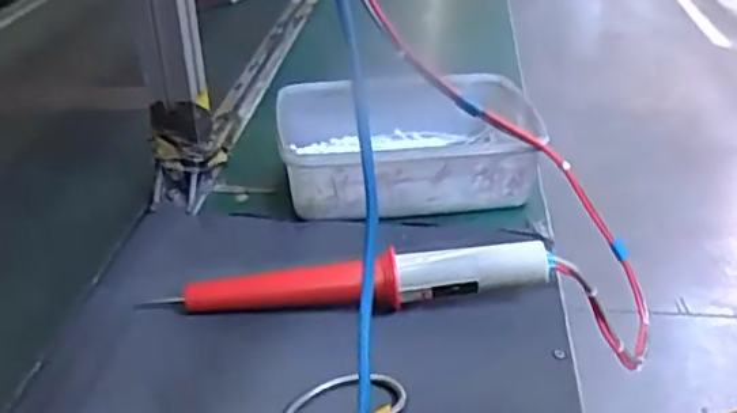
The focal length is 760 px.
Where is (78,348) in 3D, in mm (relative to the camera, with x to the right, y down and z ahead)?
(-192, 94, 504)

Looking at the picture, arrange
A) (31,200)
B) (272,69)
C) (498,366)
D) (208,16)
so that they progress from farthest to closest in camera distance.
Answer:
1. (208,16)
2. (272,69)
3. (31,200)
4. (498,366)

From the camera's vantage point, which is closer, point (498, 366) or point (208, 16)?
point (498, 366)

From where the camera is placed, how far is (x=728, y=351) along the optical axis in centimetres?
157.9

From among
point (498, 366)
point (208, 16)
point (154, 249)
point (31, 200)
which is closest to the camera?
point (498, 366)

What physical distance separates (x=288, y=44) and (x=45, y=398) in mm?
713

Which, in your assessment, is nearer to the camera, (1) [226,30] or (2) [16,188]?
(2) [16,188]

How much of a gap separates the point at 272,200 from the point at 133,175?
151 mm

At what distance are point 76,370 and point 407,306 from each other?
0.730ft

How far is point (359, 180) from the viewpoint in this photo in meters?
0.625

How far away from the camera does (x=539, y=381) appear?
490 mm

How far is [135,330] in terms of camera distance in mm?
520

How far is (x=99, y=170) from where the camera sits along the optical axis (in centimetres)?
76.3

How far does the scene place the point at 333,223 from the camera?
0.640 metres

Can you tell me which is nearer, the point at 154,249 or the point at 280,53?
the point at 154,249

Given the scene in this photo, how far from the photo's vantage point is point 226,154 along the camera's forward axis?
75.0 cm

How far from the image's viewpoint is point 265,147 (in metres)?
0.794

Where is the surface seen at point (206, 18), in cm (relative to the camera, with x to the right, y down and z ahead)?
(-26.1, -30.2, 122.2)

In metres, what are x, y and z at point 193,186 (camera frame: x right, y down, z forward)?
(-0.155, -0.018, 0.677)

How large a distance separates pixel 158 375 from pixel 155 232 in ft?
0.584

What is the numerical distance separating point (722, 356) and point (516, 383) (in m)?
1.263

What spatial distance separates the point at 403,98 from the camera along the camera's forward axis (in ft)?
2.466

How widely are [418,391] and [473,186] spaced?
0.219 m
